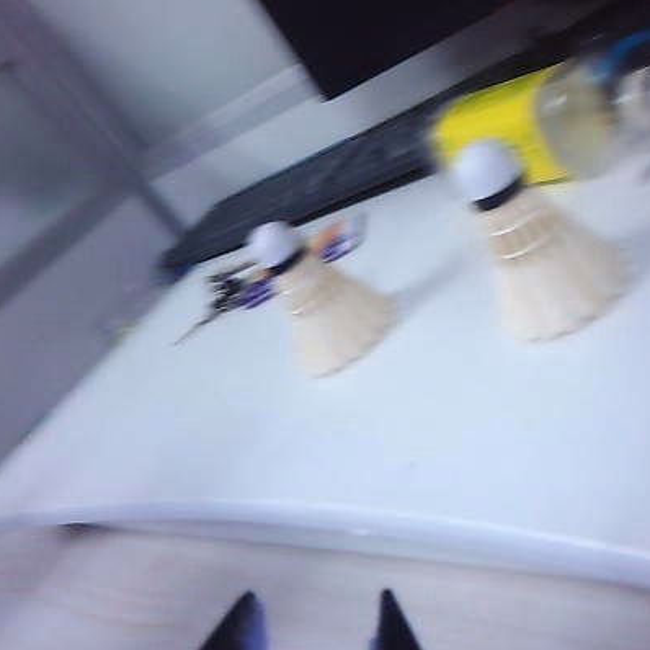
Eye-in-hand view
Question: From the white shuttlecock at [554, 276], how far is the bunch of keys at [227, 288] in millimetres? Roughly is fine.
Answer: They're about 387 mm apart.

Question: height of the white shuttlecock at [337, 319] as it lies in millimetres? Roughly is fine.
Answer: It stands 79 mm high.

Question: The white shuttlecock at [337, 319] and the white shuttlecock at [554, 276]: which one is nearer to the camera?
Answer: That would be the white shuttlecock at [554, 276].

